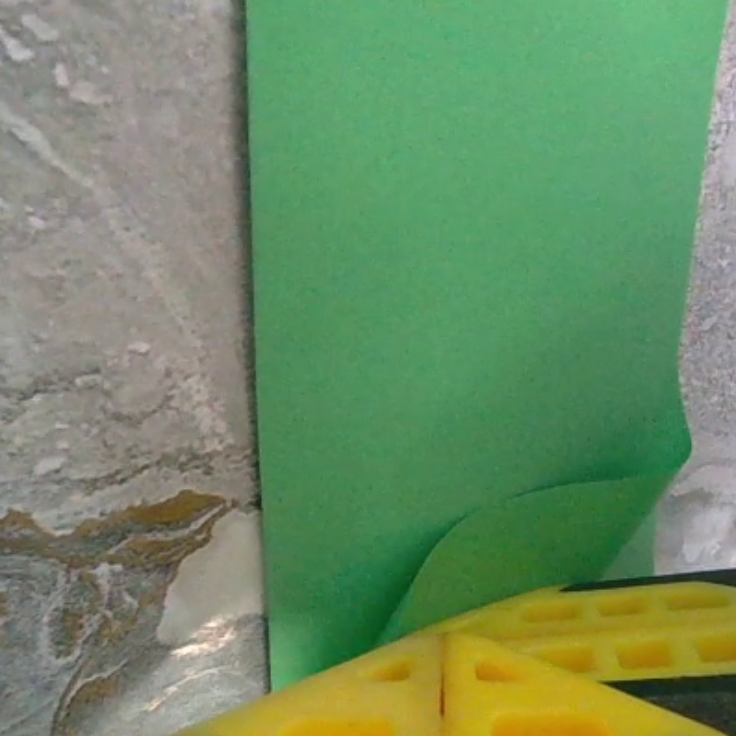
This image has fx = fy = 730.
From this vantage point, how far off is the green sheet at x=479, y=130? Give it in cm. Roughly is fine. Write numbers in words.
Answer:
ten centimetres
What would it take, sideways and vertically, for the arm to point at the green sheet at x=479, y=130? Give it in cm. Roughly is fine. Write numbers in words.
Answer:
right: one centimetre, up: six centimetres
